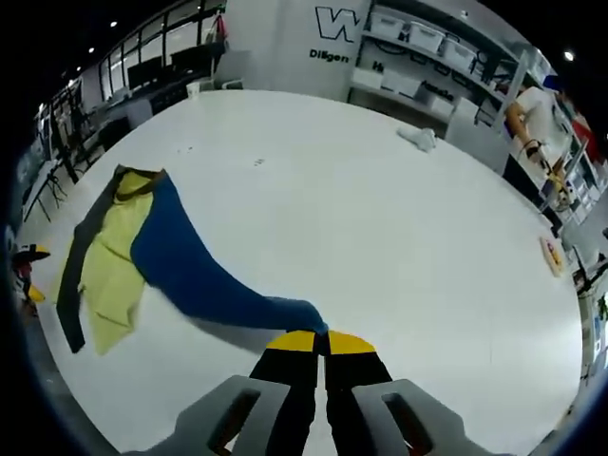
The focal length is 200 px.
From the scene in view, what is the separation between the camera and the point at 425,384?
0.566 feet

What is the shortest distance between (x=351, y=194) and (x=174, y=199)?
31.3 cm

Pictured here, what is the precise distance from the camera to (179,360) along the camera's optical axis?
156 mm

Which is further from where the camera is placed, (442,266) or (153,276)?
(442,266)

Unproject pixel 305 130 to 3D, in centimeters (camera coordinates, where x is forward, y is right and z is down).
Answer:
(48.0, -2.6, -28.6)

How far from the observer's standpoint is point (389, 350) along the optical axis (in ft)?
0.656

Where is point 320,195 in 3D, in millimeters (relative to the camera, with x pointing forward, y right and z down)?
(333, 9, -72)

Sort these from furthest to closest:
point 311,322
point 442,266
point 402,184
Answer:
point 402,184 > point 442,266 > point 311,322

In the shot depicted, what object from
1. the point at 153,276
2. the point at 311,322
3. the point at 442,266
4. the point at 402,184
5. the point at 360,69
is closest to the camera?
the point at 311,322

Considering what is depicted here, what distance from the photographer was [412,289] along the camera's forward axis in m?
0.252

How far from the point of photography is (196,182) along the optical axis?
316 millimetres

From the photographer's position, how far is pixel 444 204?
1.255ft

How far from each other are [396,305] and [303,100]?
30.71 inches

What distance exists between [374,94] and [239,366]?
2.458 metres

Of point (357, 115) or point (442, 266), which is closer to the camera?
point (442, 266)

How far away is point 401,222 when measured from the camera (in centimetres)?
32.4

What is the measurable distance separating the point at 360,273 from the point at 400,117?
2.368 m

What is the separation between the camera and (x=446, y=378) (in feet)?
0.575

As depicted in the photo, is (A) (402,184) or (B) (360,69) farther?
(B) (360,69)

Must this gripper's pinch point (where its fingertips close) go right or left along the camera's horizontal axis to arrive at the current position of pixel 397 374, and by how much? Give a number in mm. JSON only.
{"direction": "right", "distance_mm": 85}

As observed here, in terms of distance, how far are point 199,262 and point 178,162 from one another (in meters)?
0.286

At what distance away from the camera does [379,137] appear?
0.527 m

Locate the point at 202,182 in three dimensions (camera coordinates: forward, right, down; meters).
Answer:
(0.318, -0.207, -0.102)

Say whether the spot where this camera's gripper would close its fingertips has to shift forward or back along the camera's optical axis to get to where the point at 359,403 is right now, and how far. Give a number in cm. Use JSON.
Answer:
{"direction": "back", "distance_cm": 8.3}

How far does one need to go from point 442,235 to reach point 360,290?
21.1 cm

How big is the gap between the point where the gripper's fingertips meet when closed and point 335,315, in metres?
0.100

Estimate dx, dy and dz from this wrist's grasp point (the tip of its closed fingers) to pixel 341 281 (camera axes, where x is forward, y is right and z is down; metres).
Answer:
(0.119, 0.022, -0.001)
